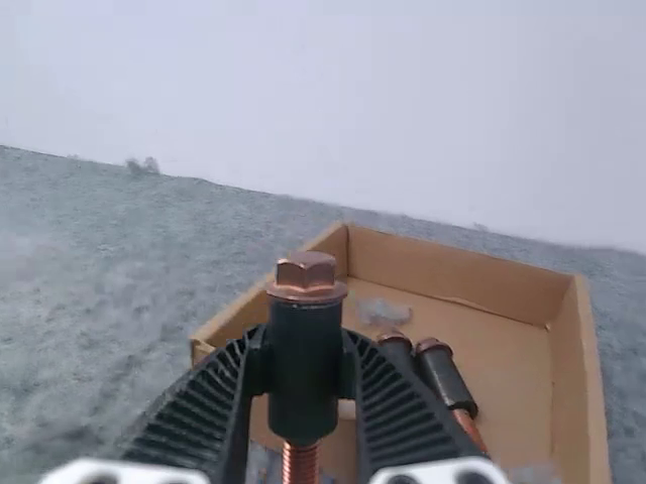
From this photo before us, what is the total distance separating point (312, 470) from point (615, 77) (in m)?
0.371

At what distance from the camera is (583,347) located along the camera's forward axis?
0.703 feet

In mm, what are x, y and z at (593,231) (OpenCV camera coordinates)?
(227, -10, 399)

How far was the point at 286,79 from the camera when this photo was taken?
42.9 centimetres

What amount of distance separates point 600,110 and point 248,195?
322mm

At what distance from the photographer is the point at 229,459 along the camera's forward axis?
0.256 ft

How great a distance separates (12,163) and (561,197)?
0.571 meters

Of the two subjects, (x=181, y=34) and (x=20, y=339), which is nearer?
(x=20, y=339)

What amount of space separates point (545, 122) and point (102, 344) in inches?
14.20

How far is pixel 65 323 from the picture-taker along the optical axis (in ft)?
0.841

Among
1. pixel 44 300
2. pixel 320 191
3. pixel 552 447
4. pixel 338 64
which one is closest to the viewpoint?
pixel 552 447

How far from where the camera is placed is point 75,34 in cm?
47.9

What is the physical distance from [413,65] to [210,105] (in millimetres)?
207

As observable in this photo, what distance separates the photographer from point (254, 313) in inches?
8.63

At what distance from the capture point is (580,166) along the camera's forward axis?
0.382 m

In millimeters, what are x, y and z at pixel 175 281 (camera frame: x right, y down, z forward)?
(-106, 26, 305)

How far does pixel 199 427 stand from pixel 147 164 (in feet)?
1.603

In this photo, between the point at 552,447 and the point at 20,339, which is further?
the point at 20,339

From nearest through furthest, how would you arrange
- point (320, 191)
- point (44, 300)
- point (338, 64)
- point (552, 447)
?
point (552, 447), point (44, 300), point (338, 64), point (320, 191)

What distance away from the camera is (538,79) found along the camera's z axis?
366mm

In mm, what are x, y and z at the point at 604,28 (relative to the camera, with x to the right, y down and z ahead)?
(202, -160, 339)

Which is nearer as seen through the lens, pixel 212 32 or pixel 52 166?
pixel 212 32

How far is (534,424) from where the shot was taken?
0.705 feet
